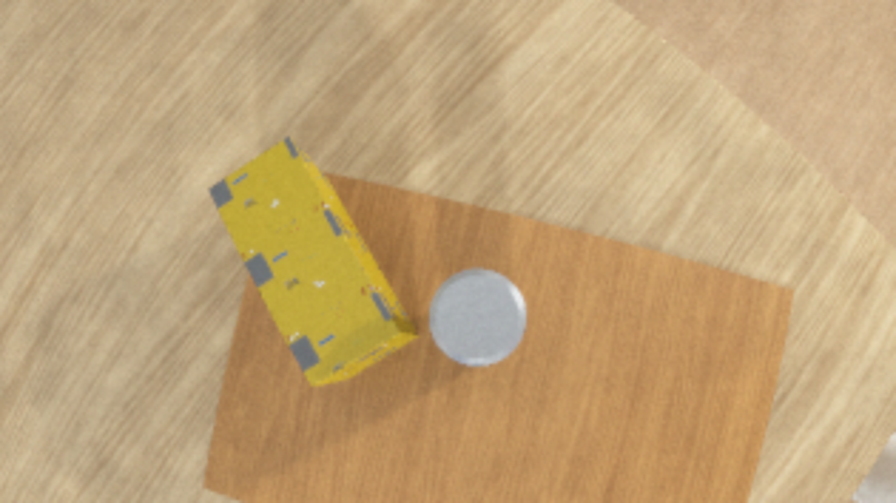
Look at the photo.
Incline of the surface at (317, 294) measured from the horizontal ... 0°
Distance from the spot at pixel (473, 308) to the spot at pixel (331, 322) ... 4 in
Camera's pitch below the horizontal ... 80°
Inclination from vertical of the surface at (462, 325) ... 90°
